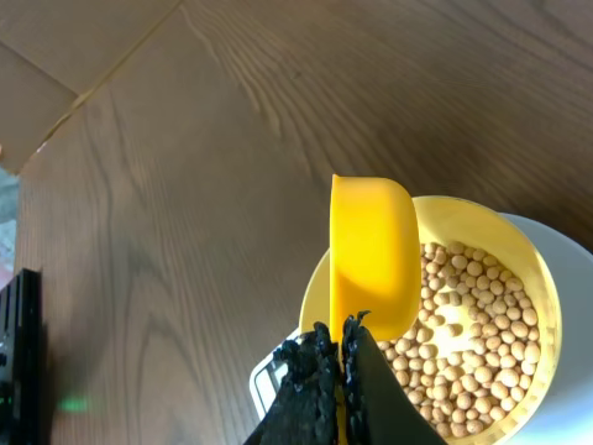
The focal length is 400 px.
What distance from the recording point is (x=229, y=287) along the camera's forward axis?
14.43 inches

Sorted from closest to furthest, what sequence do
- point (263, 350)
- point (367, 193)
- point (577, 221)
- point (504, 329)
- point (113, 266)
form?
point (367, 193) → point (504, 329) → point (577, 221) → point (263, 350) → point (113, 266)

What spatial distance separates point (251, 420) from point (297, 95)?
1.037 ft

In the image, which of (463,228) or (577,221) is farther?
(577,221)

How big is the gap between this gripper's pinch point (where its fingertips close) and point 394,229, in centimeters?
5.3

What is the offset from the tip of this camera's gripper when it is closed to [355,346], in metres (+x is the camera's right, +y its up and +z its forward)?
(0.005, 0.010, -0.015)

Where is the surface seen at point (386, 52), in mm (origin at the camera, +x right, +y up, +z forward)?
(88, 167, 387)

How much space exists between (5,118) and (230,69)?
1.666 feet

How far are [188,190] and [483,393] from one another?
37.7 cm

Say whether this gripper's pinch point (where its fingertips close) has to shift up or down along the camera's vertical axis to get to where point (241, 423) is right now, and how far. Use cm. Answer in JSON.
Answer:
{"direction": "down", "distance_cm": 11.4}

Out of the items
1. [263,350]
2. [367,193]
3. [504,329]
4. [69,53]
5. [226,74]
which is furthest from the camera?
[69,53]

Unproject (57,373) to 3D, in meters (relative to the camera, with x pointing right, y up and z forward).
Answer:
(-0.261, -0.166, 0.458)

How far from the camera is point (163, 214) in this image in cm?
47.7

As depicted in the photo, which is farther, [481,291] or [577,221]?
[577,221]

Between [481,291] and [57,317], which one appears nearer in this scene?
[481,291]

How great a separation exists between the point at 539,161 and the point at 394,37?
205mm

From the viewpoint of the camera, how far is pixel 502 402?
0.559 feet

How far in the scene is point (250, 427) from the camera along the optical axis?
294 mm

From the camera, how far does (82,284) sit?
509 millimetres

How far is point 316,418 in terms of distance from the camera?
0.208 feet

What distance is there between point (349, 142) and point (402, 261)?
0.818ft

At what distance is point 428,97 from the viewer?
1.091 ft

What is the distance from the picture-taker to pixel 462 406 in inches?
7.00

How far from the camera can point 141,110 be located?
2.083 ft

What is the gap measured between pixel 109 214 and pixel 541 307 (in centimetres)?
52.1

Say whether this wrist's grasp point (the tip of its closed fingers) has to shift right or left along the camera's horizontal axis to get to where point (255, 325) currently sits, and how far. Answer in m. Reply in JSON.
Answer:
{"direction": "left", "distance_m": 0.040}

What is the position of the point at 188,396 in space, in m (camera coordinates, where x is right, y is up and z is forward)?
(-0.089, -0.144, 0.339)
